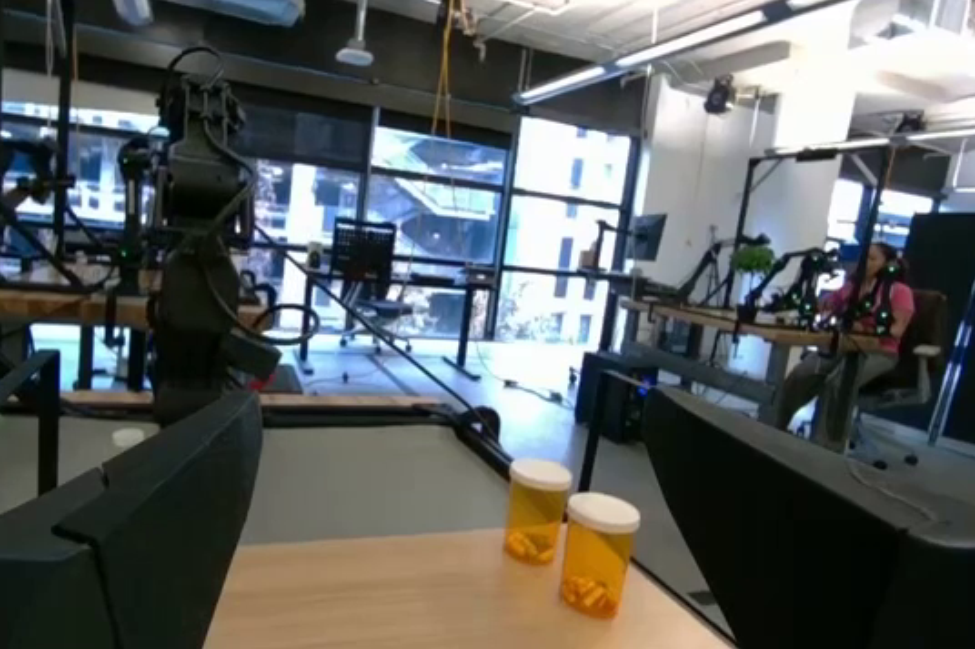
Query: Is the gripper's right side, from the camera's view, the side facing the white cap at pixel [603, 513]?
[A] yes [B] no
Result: [A] yes
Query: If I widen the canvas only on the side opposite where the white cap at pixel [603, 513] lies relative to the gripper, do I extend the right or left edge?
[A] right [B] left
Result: [B] left
